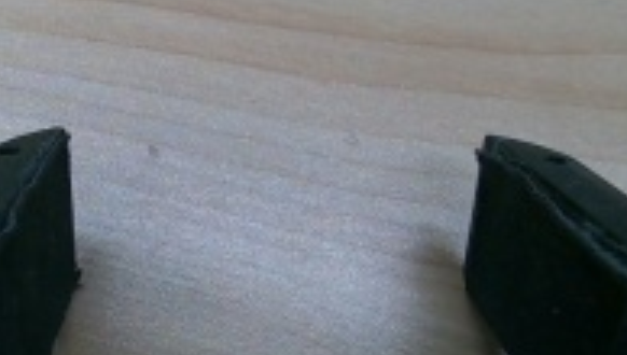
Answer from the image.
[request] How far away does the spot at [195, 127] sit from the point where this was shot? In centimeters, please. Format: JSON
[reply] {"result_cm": 11.9}
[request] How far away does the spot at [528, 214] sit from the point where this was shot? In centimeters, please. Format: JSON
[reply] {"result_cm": 8.3}
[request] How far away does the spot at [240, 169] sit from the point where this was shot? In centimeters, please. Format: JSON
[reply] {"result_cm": 11.7}
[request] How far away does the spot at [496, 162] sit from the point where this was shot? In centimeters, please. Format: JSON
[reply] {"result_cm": 9.0}
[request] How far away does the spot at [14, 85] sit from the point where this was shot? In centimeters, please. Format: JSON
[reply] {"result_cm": 11.8}
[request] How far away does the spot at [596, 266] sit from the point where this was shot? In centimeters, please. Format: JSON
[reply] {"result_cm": 7.3}
